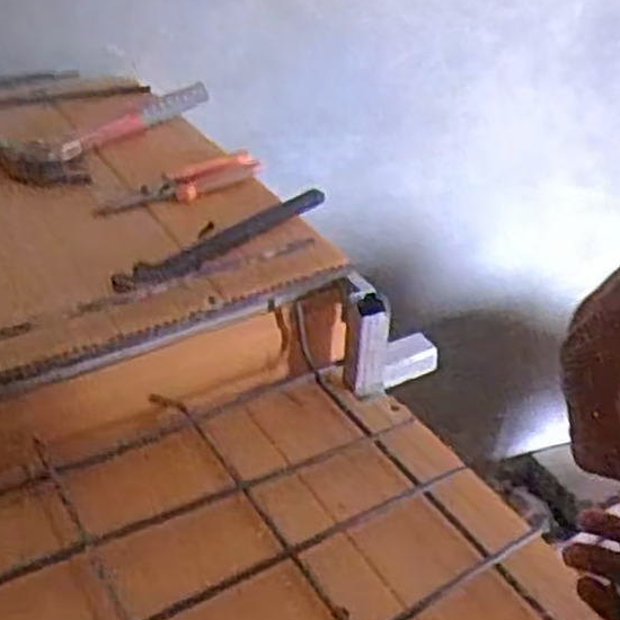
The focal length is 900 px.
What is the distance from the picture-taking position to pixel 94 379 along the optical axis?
780 millimetres

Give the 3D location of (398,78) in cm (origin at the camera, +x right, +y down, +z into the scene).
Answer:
(12.7, -33.3, 131.4)

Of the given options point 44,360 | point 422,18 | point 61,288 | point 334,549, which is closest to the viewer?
point 334,549

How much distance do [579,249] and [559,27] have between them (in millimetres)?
396

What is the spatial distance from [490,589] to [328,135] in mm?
870

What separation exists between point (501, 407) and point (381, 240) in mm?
463

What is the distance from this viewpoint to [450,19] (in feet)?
4.161

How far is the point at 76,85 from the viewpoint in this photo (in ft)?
3.869

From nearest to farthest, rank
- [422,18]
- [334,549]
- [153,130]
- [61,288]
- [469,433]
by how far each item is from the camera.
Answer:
1. [334,549]
2. [61,288]
3. [153,130]
4. [422,18]
5. [469,433]

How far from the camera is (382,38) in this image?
127.0cm

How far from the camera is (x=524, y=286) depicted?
1.595 meters

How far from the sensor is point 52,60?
1.365m

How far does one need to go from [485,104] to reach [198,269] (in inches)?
28.48

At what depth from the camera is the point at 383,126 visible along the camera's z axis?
135.8 centimetres

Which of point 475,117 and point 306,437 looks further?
point 475,117

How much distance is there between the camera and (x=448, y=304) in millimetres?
1597

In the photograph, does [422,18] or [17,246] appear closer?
[17,246]

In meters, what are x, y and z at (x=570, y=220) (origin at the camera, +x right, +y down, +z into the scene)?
(0.436, -0.149, 1.517)

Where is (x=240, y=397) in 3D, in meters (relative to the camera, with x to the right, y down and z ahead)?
(-0.063, 0.080, 0.820)

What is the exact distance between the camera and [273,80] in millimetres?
1306

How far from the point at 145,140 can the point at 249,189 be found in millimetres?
170

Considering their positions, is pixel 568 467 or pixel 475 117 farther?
pixel 568 467

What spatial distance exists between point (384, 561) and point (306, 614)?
7.7 centimetres
